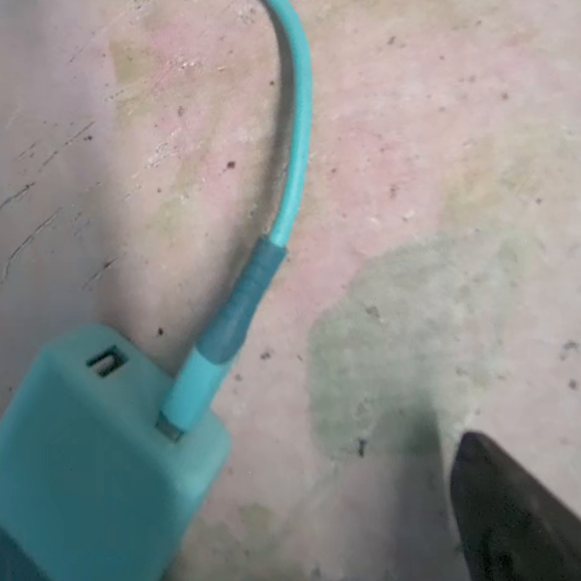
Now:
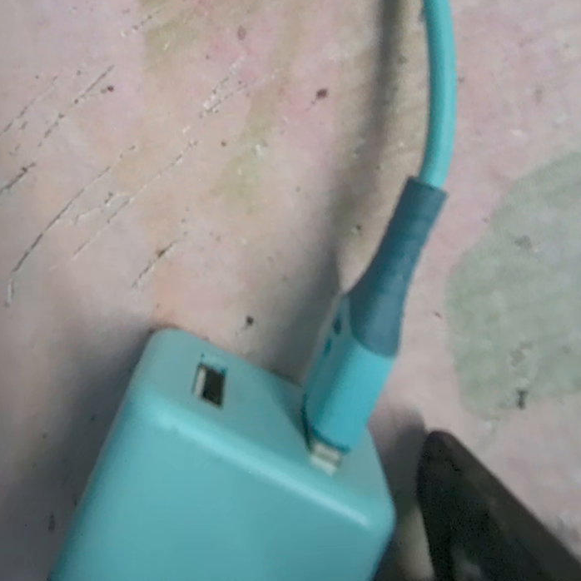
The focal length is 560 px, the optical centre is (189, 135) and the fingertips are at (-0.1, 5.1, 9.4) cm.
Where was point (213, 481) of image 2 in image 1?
[84, 429]
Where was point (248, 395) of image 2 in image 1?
[132, 379]
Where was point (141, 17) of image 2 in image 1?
[116, 91]
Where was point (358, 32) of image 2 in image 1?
[261, 122]
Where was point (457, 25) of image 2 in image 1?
[334, 127]
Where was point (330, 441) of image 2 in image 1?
[169, 421]
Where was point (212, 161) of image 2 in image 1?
[149, 202]
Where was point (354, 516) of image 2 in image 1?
[174, 481]
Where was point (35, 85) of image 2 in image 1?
[43, 128]
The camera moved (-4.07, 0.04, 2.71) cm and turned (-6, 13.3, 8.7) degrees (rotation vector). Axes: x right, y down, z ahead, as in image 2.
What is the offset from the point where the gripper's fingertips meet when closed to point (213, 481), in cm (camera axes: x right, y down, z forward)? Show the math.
Same point in image 1: (84, 429)
Lens distortion: small
Corrected for the turn = (84, 429) rotated by (6, -13.3, -8.7) degrees = (-6, 396)
Parallax in x = -6 − 213 = -219 px
Pixels from centre = -6 − 189 = -195 px
Depth = (focal length × move right − pixels from centre × move ahead) ÷ parallax = (560 × (-4.07) − (-195) × 2.71) ÷ (-219) = (-2279.2 − (-528.45)) ÷ (-219) = -1750.75 ÷ (-219) = 8.0 cm
Right of the camera ≈ 0.4 cm
Down from the camera ≈ 4.6 cm
Offset = (right, down, depth) − fingertips = (0.4, 4.6, 8.0) − (-0.1, 5.1, 9.4) = (0.5, -0.5, -1.4) cm
Would closing now pinch that exact spot? maybe
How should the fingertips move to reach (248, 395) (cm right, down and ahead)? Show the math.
Same point in image 1: (132, 379)
Lens distortion: small
Corrected for the turn = (132, 379) rotated by (6, -13.3, -8.7) degrees = (35, 337)
Parallax in x = 35 − 248 = -213 px
Pixels from centre = 35 − 189 = -154 px
Depth = (focal length × move right − pixels from centre × move ahead) ÷ parallax = (560 × (-4.07) − (-154) × 2.71) ÷ (-213) = (-2279.2 − (-417.34)) ÷ (-213) = -1861.86 ÷ (-213) = 8.7 cm
Right of the camera ≈ 0.9 cm
Down from the camera ≈ 3.8 cm
Offset = (right, down, depth) − fingertips = (0.9, 3.8, 8.7) − (-0.1, 5.1, 9.4) = (1.0, -1.3, -0.7) cm
Would closing now pinch that exact spot? maybe
